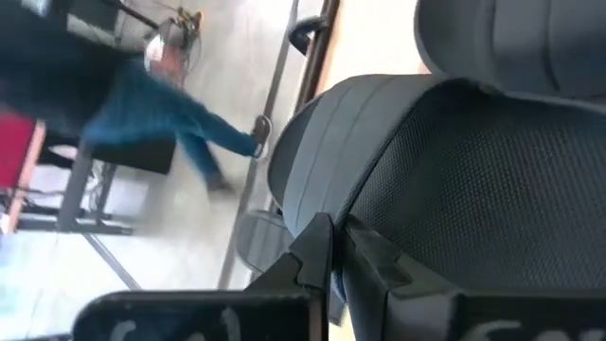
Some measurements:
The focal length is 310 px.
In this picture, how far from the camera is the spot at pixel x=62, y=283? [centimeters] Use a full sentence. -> Seen from the camera, the spot at pixel x=62, y=283 lies at a depth of 322 centimeters.
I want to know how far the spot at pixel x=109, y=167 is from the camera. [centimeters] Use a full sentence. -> The spot at pixel x=109, y=167 appears at a camera distance of 255 centimeters.
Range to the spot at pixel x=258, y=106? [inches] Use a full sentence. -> The spot at pixel x=258, y=106 sits 77 inches from the camera.
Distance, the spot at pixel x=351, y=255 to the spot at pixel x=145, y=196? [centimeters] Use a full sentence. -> The vector from the spot at pixel x=351, y=255 to the spot at pixel x=145, y=196 has a length of 300 centimeters.
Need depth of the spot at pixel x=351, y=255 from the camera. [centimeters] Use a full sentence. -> The spot at pixel x=351, y=255 lies at roughly 8 centimeters from the camera.
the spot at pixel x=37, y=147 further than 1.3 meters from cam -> Yes
